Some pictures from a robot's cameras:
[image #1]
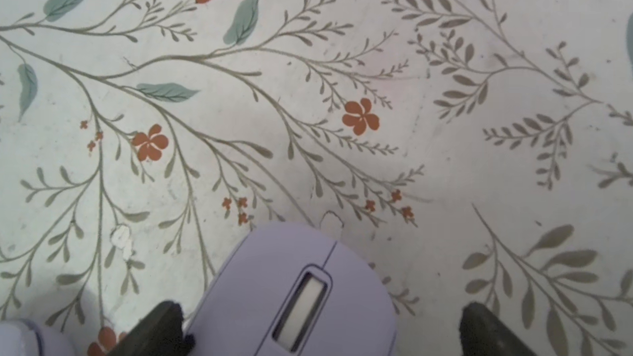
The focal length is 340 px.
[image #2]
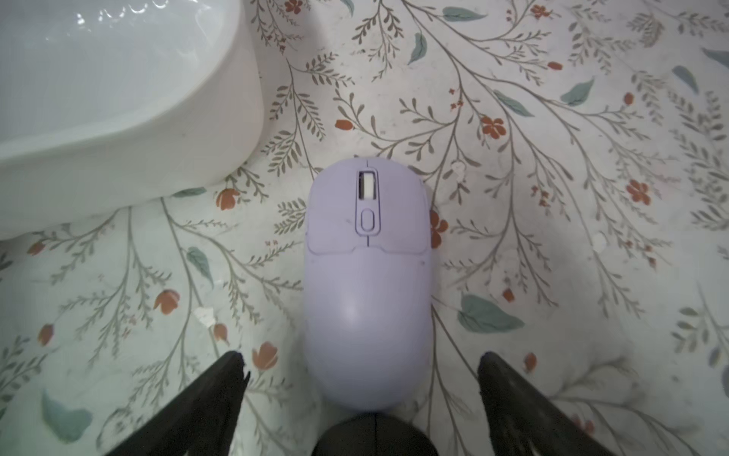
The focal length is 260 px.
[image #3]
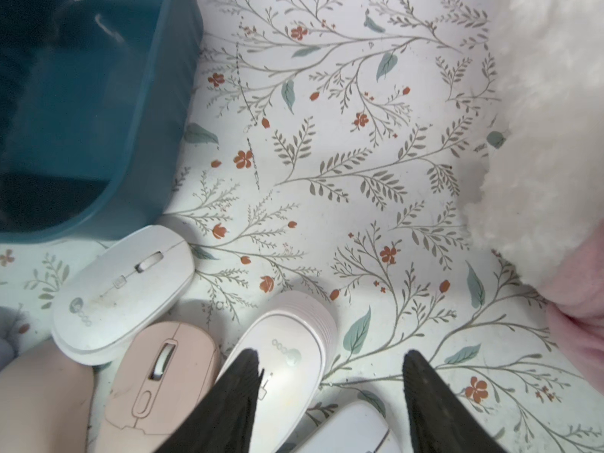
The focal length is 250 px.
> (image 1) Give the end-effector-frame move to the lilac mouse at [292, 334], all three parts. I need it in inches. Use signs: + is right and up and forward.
[-0.3, +0.0, -0.1]
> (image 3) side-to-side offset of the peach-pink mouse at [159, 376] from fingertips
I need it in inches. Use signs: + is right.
-4.1
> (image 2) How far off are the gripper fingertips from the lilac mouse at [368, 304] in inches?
0.9
